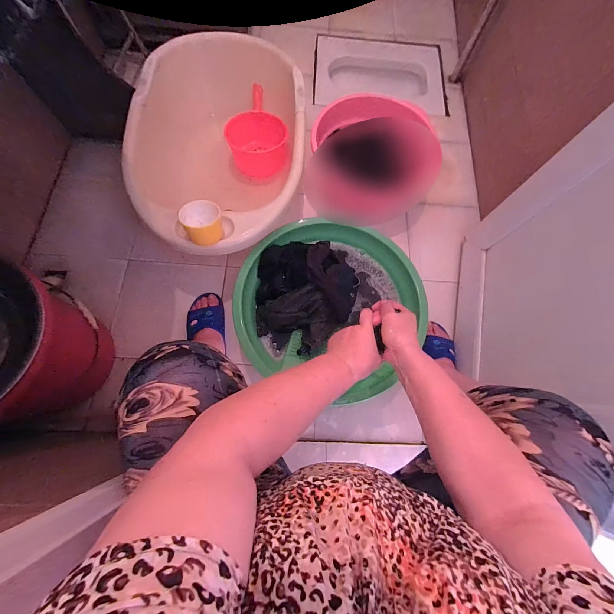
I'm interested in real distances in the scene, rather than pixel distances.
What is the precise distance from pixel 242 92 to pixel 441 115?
33.61 inches

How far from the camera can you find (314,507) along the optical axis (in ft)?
0.881

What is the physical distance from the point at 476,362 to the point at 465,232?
47.6cm

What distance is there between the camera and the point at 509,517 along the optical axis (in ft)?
0.943

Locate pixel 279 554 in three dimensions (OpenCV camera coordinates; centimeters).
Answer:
(-2.0, 18.2, 20.4)

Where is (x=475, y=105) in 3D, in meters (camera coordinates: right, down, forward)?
(0.687, -0.824, 1.137)

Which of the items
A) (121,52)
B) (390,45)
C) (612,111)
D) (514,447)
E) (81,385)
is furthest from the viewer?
(390,45)

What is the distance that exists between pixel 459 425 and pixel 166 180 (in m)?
0.862

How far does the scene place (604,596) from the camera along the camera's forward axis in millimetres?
205

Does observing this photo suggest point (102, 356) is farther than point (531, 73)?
No

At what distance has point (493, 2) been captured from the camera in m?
0.966

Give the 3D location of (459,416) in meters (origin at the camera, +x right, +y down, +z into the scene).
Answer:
(0.199, 0.143, 0.363)

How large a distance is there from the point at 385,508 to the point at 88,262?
0.974 meters

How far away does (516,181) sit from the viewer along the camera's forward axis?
87.2 centimetres

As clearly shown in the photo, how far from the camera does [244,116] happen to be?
0.865m

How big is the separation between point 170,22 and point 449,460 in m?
1.641

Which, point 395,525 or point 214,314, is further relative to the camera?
point 214,314

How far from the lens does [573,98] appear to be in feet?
2.333

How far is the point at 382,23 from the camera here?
1298mm

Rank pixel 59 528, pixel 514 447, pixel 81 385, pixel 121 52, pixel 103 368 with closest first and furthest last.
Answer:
1. pixel 59 528
2. pixel 514 447
3. pixel 81 385
4. pixel 103 368
5. pixel 121 52

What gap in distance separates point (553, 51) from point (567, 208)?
0.577 meters

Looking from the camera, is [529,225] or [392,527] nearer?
[392,527]

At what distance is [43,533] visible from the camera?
0.749 feet
